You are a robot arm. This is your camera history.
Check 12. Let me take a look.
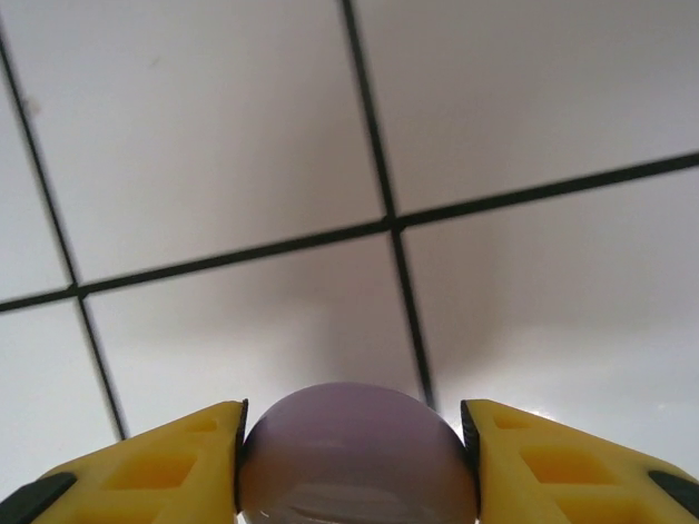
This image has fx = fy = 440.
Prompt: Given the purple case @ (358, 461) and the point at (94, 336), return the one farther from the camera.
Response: the point at (94, 336)

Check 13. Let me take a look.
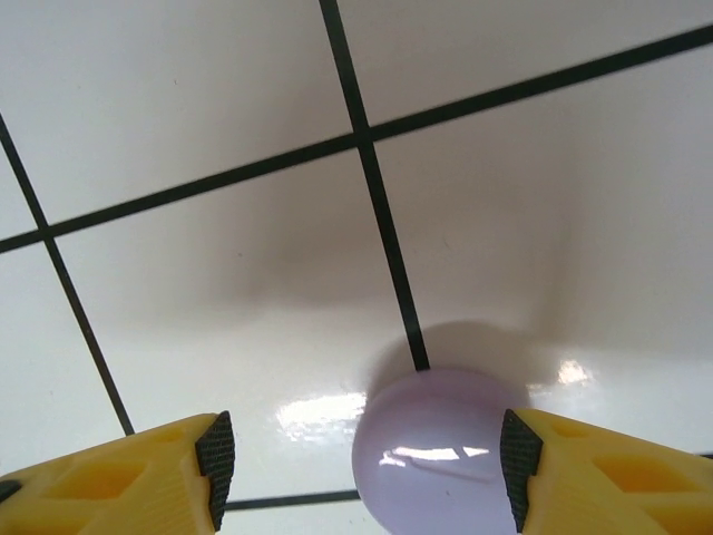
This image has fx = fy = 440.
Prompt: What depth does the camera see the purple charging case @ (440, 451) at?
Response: 11.1 centimeters

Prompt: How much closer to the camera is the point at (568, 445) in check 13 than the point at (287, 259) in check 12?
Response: 5.3 centimeters

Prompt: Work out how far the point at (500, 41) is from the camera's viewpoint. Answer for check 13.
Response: 9.6 centimeters

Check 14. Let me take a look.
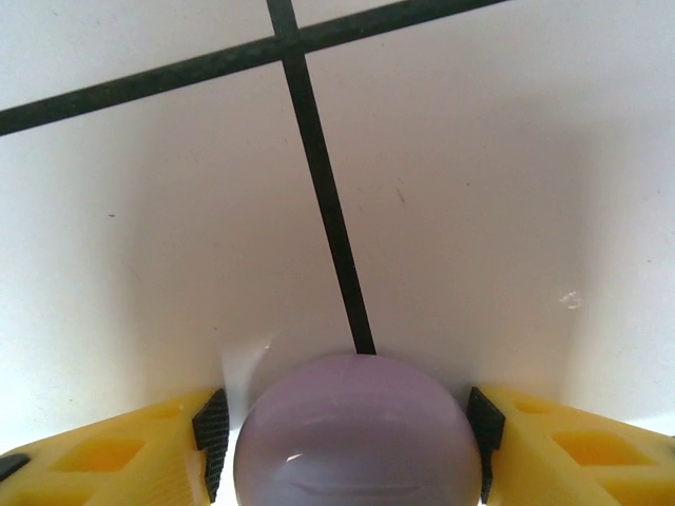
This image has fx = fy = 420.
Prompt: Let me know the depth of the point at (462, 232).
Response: 8.0 centimeters

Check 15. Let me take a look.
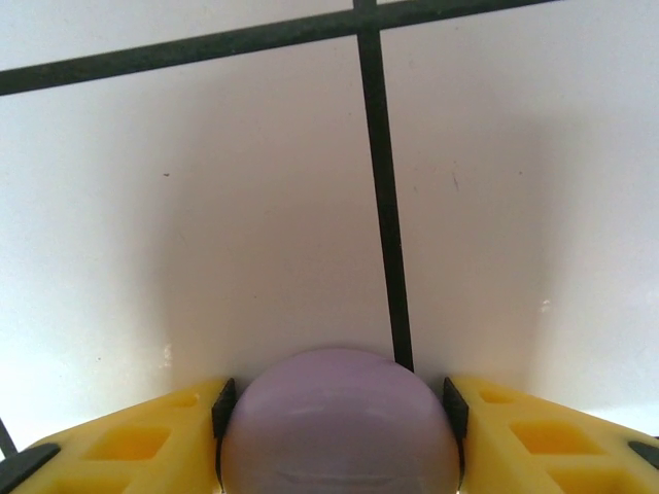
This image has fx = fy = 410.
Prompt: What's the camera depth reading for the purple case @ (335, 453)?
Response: 8.0 centimeters

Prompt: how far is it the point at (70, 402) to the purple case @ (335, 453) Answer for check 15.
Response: 6.3 centimeters

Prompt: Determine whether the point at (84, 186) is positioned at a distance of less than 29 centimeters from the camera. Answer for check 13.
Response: yes

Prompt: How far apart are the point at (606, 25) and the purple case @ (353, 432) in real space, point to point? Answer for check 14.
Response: 8.0 centimeters

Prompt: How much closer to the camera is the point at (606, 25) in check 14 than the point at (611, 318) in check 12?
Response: 4.8 centimeters

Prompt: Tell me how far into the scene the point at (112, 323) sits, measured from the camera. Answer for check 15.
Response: 8.7 centimeters

